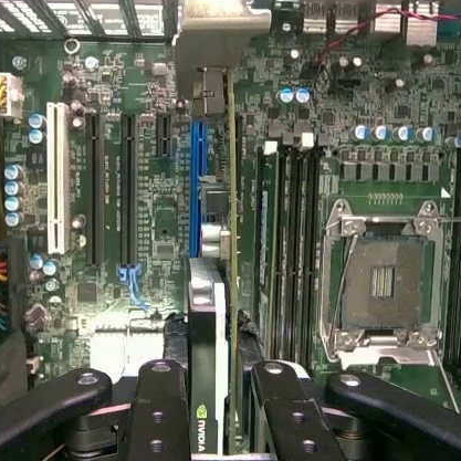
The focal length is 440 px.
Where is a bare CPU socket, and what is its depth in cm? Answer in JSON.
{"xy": [383, 279], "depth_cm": 26.9}
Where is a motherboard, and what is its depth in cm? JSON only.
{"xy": [134, 184], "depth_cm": 25.9}
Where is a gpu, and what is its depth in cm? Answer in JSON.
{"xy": [208, 311], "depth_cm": 13.3}
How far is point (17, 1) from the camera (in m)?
0.194
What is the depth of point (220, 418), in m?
0.130
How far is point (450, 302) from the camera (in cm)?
27.2
